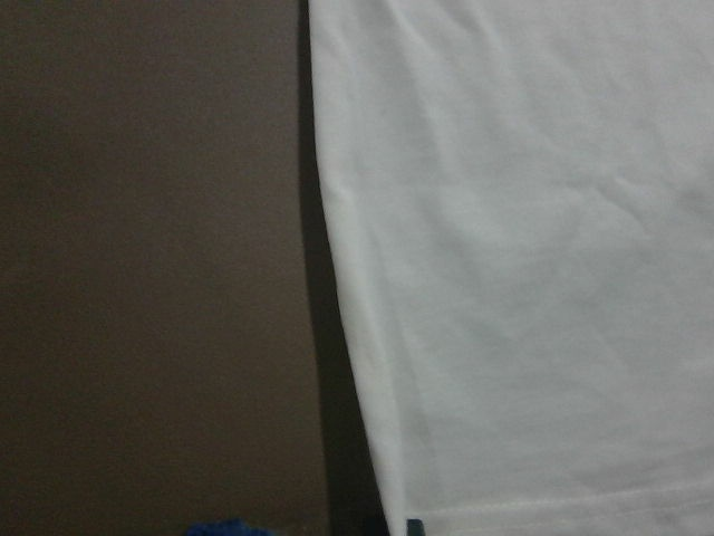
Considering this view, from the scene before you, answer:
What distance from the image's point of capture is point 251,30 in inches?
6.02

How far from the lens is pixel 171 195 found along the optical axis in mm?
145

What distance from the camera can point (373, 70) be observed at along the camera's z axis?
15.9 centimetres

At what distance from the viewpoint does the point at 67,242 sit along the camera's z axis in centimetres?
13.9

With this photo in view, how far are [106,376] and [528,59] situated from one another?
16.1cm

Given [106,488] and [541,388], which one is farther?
[541,388]

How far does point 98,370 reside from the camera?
0.138m

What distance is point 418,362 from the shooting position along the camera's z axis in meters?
0.156

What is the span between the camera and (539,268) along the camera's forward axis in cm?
16.6

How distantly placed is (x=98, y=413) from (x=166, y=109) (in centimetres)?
8.5

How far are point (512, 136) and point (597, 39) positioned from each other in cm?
5.0

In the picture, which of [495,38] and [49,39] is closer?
[49,39]

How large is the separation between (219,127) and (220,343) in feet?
0.201

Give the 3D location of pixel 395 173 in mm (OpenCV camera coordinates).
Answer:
(12, -30, 158)

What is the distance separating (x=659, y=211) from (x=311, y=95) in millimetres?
124

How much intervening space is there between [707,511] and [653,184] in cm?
11.2

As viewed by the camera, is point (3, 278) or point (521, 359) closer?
point (3, 278)

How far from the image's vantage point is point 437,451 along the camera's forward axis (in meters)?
0.156

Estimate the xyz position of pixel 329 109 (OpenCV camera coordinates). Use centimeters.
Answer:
(-0.8, -4.8, 15.6)

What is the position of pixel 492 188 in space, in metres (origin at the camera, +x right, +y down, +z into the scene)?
(0.043, -0.026, 0.165)

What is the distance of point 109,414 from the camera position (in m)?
0.138
